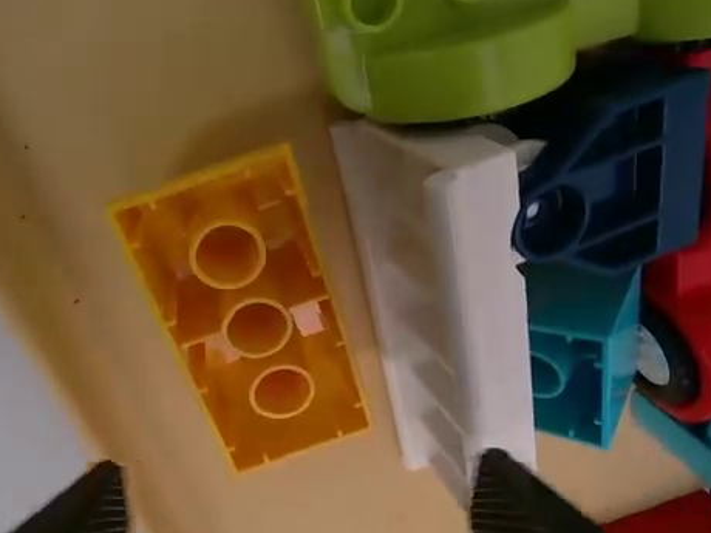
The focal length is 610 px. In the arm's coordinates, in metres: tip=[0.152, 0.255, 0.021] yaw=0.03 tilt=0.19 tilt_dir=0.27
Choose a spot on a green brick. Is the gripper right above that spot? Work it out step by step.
Green brick: pixel (455, 2)
Where the gripper would land: (271, 377)
Offset right in the image ~ 0.030 m
Offset up in the image ~ 0.070 m
Image right, in the arm's axes = (cos(yaw), sin(yaw)) = (cos(0.03), sin(0.03)) = (1.000, 0.030)
Image up, in the arm's axes = (-sin(yaw), cos(yaw)) = (-0.030, 1.000)
Move = offset right * image right + offset up * image up = 0.030 * (1.000, 0.030) + 0.070 * (-0.030, 1.000) = (0.028, 0.071) m
New position = tip + move = (0.152, 0.255) + (0.028, 0.071) = (0.180, 0.326) m
Length of the move = sqrt(0.028**2 + 0.071**2) = 0.076 m
Lined up (within 0.02 m)? 0.076 >= 0.02, so no
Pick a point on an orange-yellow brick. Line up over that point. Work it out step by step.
Orange-yellow brick: pixel (257, 331)
Where the gripper would land: (271, 377)
Offset right in the image ~ -0.003 m
Offset up in the image ~ 0.010 m
Image right, in the arm's axes = (cos(yaw), sin(yaw)) = (cos(0.03), sin(0.03)) = (1.000, 0.030)
Image up, in the arm's axes = (-sin(yaw), cos(yaw)) = (-0.030, 1.000)
Move = offset right * image right + offset up * image up = -0.003 * (1.000, 0.030) + 0.010 * (-0.030, 1.000) = (-0.003, 0.010) m
New position = tip + move = (0.152, 0.255) + (-0.003, 0.010) = (0.149, 0.265) m
Length of the move = sqrt((-0.003)**2 + 0.010**2) = 0.010 m
Already lined up (within 0.02 m)? 0.010 < 0.02, so yes
